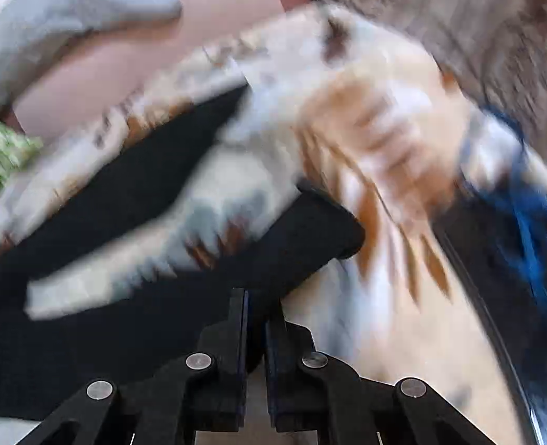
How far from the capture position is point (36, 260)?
0.277 metres

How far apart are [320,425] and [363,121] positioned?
0.164 meters

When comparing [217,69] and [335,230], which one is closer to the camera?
[335,230]

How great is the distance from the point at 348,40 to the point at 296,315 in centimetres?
28.6

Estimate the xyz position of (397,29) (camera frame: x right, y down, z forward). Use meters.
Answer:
(0.155, -0.232, 0.320)

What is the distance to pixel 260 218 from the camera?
0.750 ft

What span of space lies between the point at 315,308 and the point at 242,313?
74 mm

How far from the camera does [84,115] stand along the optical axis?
556 millimetres

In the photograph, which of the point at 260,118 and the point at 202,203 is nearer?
the point at 260,118

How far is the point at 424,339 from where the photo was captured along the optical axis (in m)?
0.137

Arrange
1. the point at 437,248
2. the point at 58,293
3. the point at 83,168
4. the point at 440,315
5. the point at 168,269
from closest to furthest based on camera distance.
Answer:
the point at 440,315 < the point at 437,248 < the point at 168,269 < the point at 58,293 < the point at 83,168

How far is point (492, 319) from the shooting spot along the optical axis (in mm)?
126

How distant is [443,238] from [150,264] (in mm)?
206

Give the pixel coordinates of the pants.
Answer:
[131,329]

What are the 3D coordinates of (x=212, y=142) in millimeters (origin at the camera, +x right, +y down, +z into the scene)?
(-59, -79, 306)

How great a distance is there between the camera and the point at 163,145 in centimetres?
31.6

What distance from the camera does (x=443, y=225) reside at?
165 mm

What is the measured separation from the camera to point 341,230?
0.153 meters
